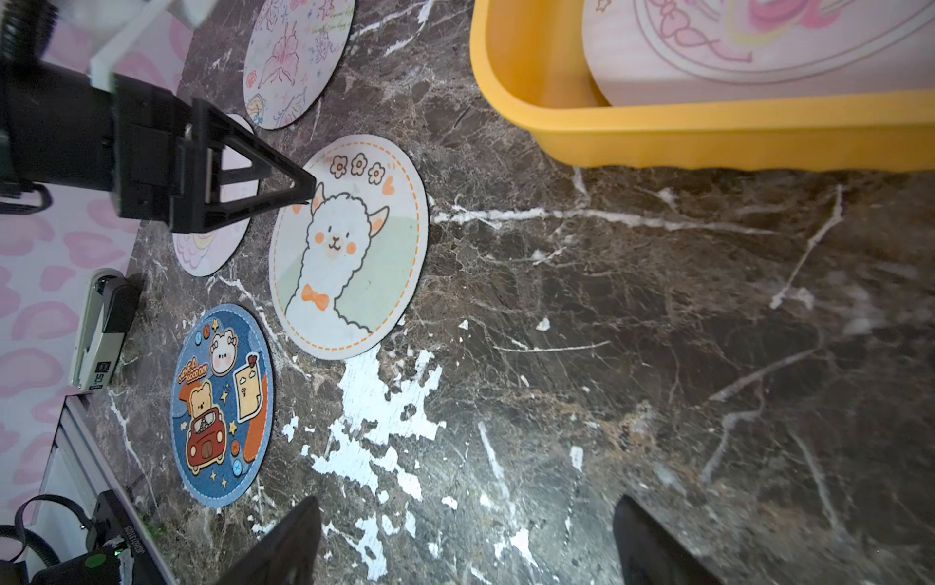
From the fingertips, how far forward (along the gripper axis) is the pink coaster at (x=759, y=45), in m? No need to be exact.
Roughly 0.11 metres ahead of the tips.

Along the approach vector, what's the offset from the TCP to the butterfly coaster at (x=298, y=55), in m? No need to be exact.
0.33 metres in the pointing direction.

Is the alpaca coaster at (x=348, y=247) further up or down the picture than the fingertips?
In the picture, the alpaca coaster at (x=348, y=247) appears further up.

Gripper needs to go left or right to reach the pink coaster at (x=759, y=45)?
Right, no doubt.

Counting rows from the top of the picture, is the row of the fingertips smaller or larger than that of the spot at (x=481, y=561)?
The row number is smaller for the fingertips.

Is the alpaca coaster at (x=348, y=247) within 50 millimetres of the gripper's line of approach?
No.

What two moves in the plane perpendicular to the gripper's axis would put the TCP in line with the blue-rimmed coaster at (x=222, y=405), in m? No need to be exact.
Move 0.24 metres to the left and 0.15 metres down.

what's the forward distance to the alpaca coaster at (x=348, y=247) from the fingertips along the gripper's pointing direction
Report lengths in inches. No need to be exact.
Approx. 8 inches.

